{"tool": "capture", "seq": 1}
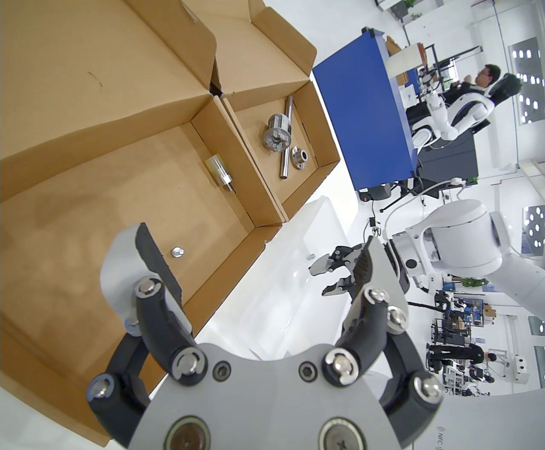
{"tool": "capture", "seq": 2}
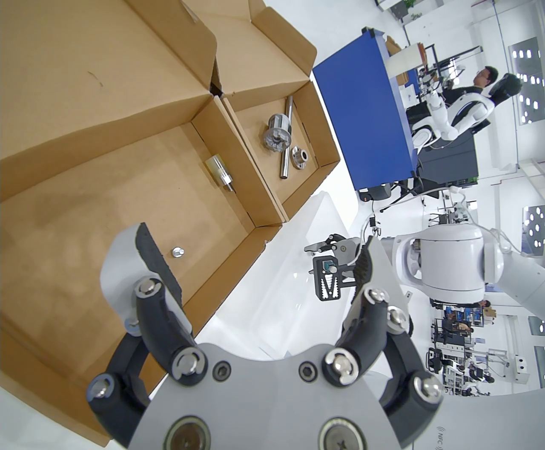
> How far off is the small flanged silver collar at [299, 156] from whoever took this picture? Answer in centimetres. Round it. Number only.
49
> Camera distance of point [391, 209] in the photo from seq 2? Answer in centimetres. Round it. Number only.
338
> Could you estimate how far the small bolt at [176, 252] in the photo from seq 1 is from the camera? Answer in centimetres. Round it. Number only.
26
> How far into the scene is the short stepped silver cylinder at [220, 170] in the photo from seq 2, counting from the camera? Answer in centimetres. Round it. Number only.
31
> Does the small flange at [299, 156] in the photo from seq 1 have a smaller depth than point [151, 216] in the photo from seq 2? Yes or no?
no
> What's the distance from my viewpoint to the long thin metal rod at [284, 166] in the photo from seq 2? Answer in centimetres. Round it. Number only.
45
